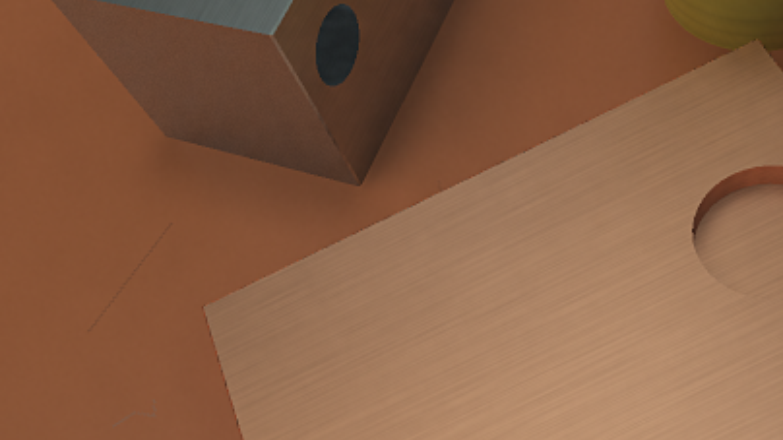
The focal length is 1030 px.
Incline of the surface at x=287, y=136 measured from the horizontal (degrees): 90 deg
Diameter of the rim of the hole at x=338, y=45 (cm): 1.8 centimeters
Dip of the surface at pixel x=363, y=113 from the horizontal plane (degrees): 90 deg
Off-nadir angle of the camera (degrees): 35 deg
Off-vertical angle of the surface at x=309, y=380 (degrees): 90 deg
